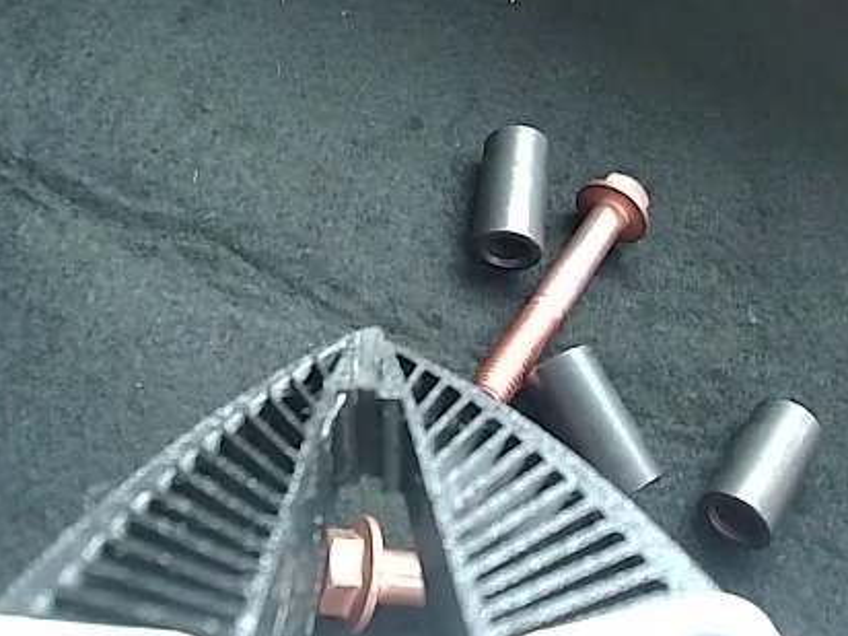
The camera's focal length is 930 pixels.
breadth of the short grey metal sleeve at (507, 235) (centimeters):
1.6
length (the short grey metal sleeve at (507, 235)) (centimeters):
3.5
